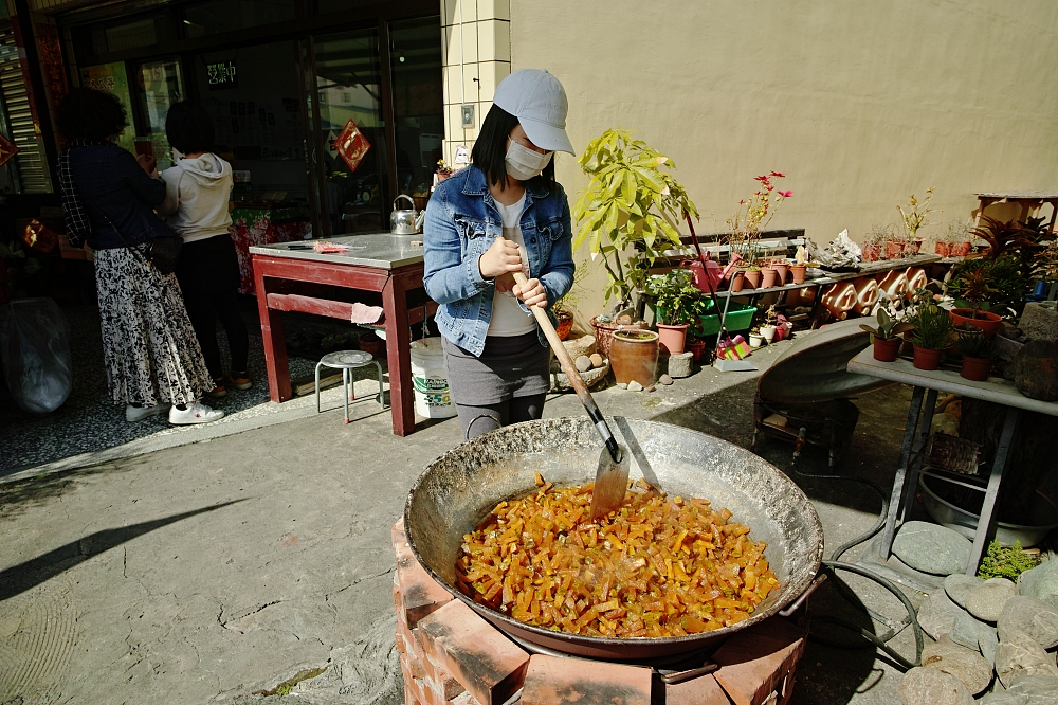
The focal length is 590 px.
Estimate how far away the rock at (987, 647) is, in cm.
256.8
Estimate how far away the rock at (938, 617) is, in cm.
274.4
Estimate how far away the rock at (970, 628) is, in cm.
264.8
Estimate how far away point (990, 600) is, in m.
2.70
